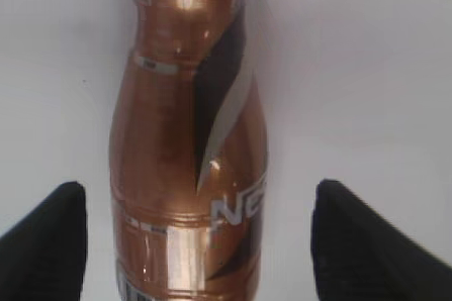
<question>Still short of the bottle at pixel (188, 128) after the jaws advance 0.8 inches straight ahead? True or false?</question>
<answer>True.</answer>
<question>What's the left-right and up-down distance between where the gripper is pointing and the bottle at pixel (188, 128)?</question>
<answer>Left by 0.1 inches and up by 0.3 inches.</answer>
